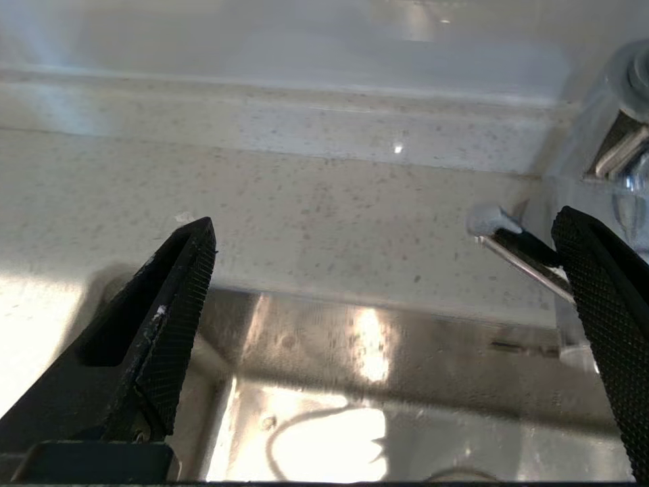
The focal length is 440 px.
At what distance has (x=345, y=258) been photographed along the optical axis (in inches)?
10.31

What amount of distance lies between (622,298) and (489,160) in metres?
0.190

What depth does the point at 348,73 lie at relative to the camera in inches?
9.18

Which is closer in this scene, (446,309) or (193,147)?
(446,309)

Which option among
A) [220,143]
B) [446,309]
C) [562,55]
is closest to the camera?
[562,55]

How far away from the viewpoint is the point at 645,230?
16.2cm

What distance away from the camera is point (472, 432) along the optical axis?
40.1 cm

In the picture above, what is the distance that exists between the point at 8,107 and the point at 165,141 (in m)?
0.109

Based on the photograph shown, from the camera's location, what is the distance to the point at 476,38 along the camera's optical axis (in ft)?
0.645

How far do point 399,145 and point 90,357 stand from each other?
8.83 inches

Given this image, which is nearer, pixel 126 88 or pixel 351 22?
pixel 351 22

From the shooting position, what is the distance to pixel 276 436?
41.7 centimetres

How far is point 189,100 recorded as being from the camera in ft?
0.914

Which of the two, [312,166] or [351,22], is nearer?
[351,22]

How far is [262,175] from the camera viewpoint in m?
0.293

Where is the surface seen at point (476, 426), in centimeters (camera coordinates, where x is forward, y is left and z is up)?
(40.2, -14.3, -17.2)

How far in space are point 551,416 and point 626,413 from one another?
33.8 cm

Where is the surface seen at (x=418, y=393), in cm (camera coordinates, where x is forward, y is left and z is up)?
(37.9, -8.3, -13.2)

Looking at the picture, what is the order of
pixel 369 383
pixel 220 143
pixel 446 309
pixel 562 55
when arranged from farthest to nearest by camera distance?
pixel 369 383 → pixel 220 143 → pixel 446 309 → pixel 562 55

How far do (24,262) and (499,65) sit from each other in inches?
11.56

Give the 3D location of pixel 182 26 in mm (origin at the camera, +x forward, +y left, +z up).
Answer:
(231, 73, 112)

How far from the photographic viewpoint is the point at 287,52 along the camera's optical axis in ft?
0.755

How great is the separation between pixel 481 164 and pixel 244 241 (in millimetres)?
153
